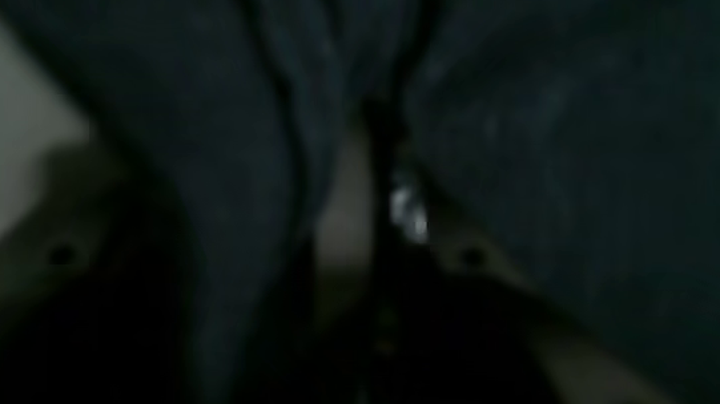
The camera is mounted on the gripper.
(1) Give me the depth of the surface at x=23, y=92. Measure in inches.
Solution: That's 3.6 in.
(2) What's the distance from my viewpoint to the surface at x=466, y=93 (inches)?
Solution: It's 4.6 in away.
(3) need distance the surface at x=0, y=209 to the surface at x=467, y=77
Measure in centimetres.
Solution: Best guess: 7.3 cm.
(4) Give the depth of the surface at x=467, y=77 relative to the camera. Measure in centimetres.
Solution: About 11.6 cm from the camera.
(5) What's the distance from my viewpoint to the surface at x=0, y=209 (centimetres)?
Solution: I'd say 9.8 cm.
